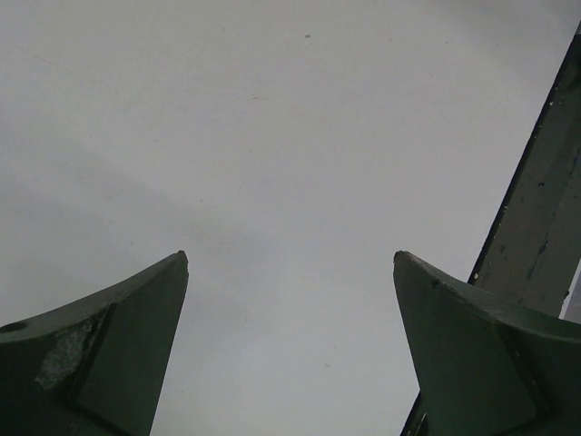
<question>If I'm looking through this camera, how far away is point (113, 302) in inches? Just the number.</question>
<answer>3.7</answer>
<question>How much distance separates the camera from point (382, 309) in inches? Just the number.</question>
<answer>11.9</answer>
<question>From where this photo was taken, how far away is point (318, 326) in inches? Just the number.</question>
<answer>11.1</answer>
